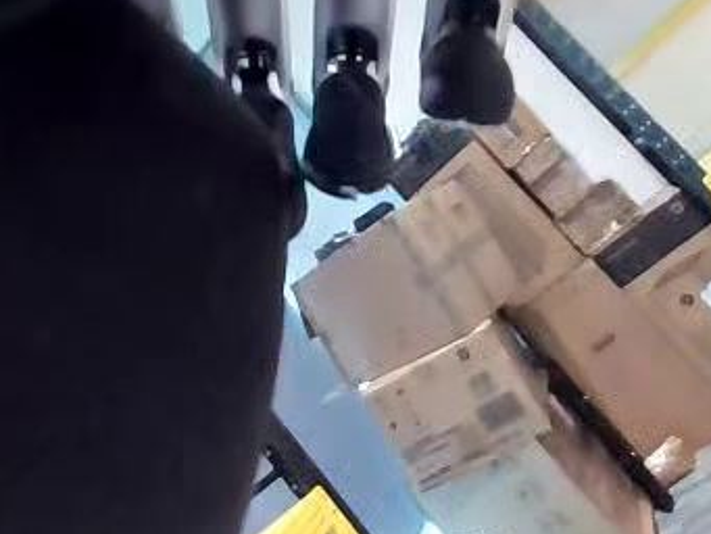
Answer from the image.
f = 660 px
Along the camera's viewing axis, the point at x=180, y=441 is 8.4 cm out.
The point at x=74, y=203 appears at a camera distance of 7.9 cm.
In this image, the depth of the point at x=132, y=334 is roughly 8.0 cm.
The depth at the point at x=157, y=153 is 8.7 cm.
Relative to the camera, the point at x=163, y=19 sits at a depth of 9.4 cm.
The vector from the point at x=190, y=265 to the point at x=180, y=441 has a length of 2.3 cm.
The point at x=190, y=265 lies at roughly 8.8 cm from the camera.
Measured in 3D, the distance from the point at x=132, y=334 to the point at x=163, y=19 is 4.7 cm.
